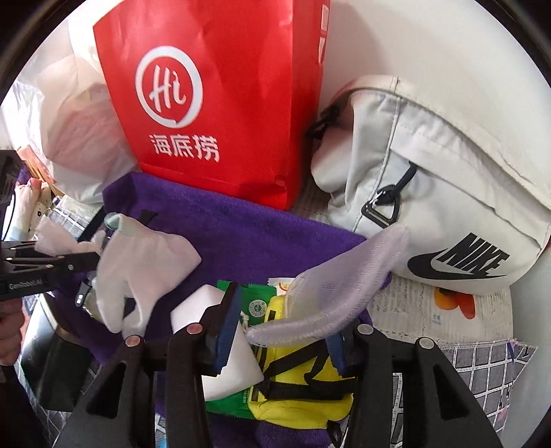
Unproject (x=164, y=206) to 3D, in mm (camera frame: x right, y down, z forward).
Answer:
(-152, -37, 248)

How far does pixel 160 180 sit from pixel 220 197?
9.7 centimetres

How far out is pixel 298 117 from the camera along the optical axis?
157 mm

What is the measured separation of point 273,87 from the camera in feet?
0.406

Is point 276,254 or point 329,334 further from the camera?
point 276,254

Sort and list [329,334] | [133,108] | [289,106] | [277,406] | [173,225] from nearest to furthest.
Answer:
1. [329,334]
2. [277,406]
3. [289,106]
4. [133,108]
5. [173,225]

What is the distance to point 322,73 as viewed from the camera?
175 mm

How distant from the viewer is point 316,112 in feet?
0.656

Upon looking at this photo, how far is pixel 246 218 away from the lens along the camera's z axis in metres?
0.220

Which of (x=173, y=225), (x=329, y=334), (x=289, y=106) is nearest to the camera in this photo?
(x=329, y=334)

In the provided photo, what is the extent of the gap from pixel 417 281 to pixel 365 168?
14.9 centimetres

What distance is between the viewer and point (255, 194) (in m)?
0.214

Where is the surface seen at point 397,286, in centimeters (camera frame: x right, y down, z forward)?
(13.1, 5.7, 20.5)

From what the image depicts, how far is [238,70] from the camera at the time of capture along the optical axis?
0.116 metres

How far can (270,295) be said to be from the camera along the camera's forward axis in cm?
19.0

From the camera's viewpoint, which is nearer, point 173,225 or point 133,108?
point 133,108

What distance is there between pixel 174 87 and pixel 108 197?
0.621 ft

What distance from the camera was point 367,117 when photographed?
0.137 m

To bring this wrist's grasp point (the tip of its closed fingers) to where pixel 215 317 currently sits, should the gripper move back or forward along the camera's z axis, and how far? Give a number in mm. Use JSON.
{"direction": "back", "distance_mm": 44}

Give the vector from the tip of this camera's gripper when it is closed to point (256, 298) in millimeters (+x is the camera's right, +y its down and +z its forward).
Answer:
(-22, 22, 58)

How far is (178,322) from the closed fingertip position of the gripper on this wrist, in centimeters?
9.0

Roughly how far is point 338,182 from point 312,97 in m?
0.088

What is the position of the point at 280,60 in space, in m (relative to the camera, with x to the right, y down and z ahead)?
(0.001, -0.115, 0.106)

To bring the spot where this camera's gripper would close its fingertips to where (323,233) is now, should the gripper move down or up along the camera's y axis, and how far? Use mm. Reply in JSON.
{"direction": "up", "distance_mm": 38}

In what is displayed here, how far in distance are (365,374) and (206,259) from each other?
0.629ft

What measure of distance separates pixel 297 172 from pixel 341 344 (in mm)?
175
